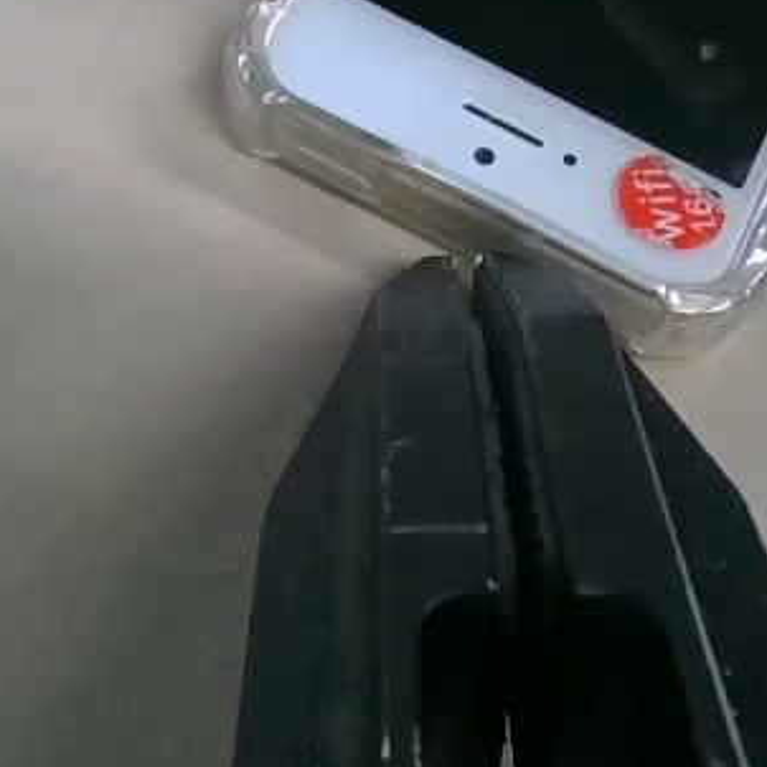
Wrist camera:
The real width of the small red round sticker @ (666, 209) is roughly 12 mm.
